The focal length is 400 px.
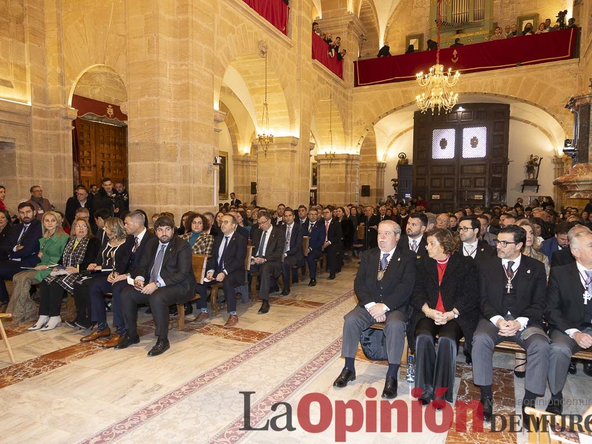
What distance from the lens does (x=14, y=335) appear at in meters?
4.54

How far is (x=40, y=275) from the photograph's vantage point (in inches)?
191

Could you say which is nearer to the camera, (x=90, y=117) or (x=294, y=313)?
(x=294, y=313)

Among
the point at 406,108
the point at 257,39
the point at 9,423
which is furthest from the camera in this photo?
the point at 406,108

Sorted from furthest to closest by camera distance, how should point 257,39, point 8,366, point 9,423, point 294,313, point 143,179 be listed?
1. point 257,39
2. point 143,179
3. point 294,313
4. point 8,366
5. point 9,423

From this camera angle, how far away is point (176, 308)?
549 cm

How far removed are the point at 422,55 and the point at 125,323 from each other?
1344 centimetres

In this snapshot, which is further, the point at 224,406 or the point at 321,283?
the point at 321,283

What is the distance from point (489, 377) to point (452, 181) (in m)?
15.6

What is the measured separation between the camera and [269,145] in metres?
11.5

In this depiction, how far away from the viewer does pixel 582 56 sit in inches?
461

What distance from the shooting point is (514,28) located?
608 inches

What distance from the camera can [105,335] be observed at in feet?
14.7

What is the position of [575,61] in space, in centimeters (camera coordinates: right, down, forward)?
(843, -484, 1202)

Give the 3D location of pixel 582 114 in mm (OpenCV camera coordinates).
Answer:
(2474, -927, 3445)

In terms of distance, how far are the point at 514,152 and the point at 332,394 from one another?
17.9m

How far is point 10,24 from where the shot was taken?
7935 mm

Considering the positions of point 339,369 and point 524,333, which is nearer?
point 524,333

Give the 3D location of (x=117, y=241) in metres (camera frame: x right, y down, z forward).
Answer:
(-2.18, 0.24, 4.90)

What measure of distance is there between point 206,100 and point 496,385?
6.66m

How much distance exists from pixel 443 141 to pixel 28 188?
50.5 feet

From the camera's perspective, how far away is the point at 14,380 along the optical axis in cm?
345

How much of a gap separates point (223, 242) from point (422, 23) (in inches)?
638
